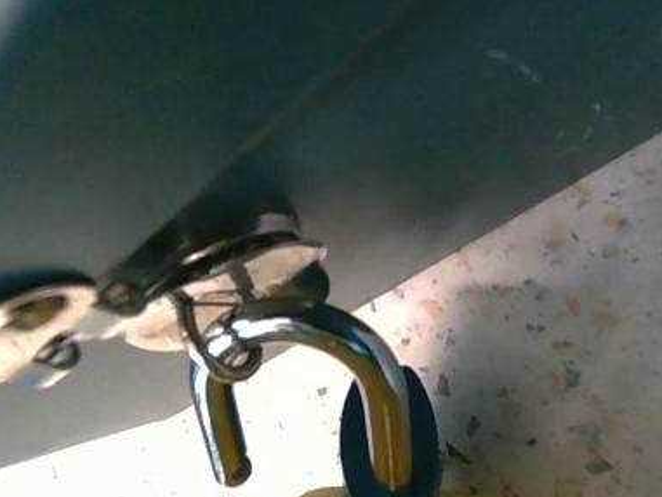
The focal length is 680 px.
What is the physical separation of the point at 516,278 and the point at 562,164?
1.9cm

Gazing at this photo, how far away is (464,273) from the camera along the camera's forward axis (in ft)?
0.31

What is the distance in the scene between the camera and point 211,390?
73mm

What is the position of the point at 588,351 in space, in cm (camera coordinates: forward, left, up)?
(8.3, -3.3, -1.3)

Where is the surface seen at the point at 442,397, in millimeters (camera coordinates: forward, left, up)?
(98, -16, -22)

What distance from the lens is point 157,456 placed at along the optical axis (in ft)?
0.47

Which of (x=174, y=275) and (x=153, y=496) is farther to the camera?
(x=153, y=496)

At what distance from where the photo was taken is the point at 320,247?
69mm

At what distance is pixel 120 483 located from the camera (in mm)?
154

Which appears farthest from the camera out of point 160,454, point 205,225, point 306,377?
point 160,454

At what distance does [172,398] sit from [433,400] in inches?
1.86

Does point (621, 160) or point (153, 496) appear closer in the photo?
point (621, 160)

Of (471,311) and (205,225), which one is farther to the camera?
(471,311)

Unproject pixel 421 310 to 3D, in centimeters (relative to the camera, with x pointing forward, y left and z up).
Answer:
(10.0, -1.3, -0.9)

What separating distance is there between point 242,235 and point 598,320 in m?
0.05

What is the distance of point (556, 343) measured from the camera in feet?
0.28

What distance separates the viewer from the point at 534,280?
8.8 centimetres

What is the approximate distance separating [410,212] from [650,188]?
2.9 cm

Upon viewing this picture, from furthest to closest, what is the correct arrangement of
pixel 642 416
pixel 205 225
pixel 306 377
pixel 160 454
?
pixel 160 454 > pixel 306 377 > pixel 642 416 > pixel 205 225

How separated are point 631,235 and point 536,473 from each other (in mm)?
34

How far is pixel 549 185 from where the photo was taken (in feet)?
0.27

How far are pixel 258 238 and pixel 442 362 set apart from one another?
45 mm

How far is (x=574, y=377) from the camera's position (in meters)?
0.09
